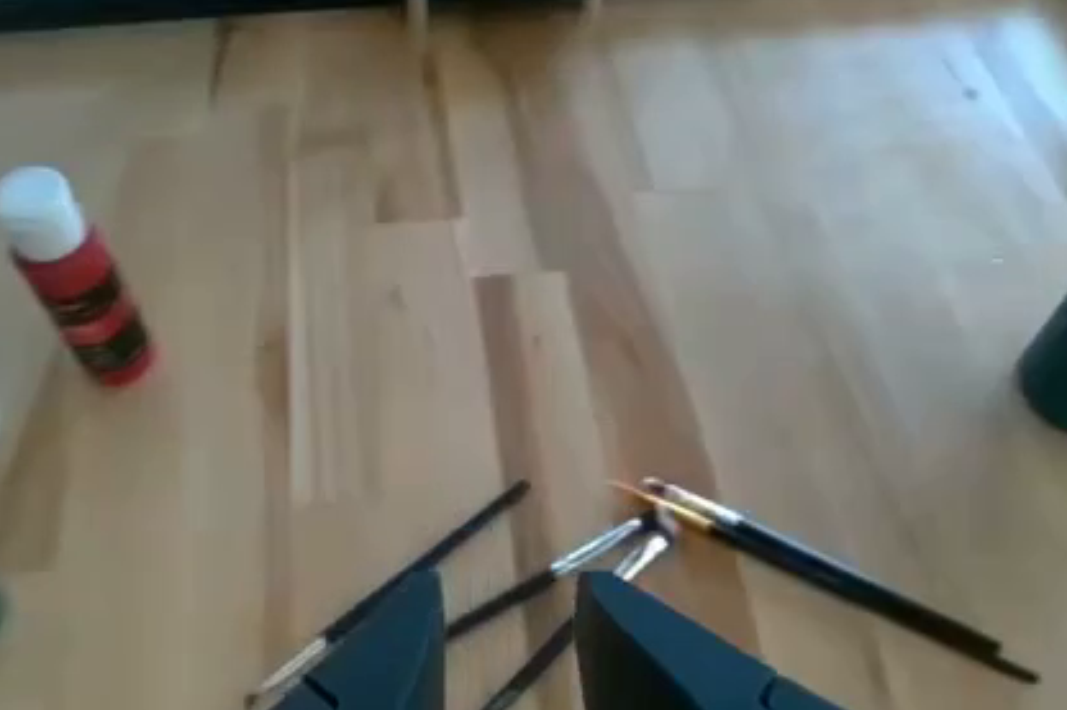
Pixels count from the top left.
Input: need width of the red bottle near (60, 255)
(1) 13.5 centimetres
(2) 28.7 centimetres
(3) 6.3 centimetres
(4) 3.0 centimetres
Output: 4
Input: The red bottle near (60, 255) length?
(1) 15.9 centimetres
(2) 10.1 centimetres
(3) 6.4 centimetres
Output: 2
